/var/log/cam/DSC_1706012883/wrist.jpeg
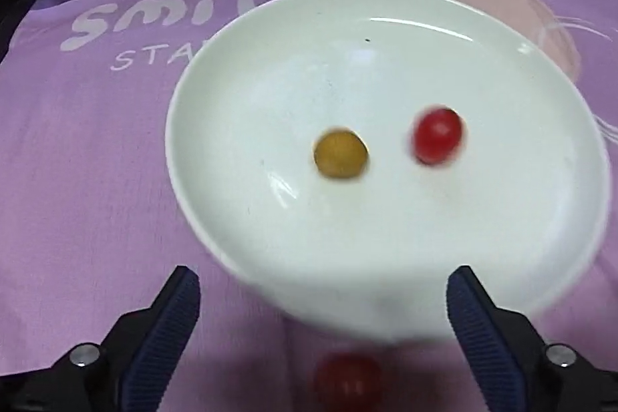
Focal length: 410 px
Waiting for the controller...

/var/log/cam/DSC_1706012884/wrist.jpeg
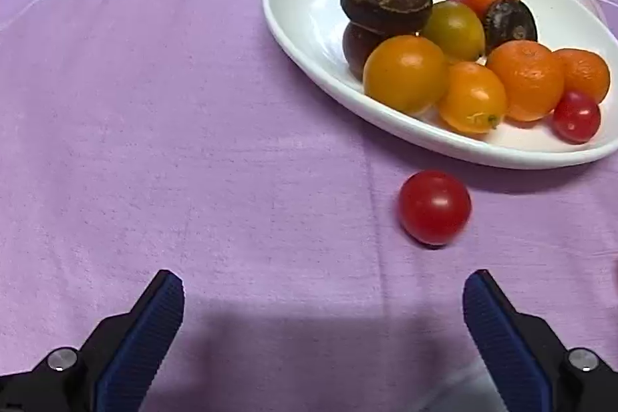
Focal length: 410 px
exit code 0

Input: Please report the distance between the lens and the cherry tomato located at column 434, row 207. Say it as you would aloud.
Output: Fifteen centimetres.
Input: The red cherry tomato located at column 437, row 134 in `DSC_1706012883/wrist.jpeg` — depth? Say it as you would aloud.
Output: Twenty-one centimetres.
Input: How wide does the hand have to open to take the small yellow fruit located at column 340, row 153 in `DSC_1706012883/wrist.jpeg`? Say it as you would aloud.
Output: Three centimetres.
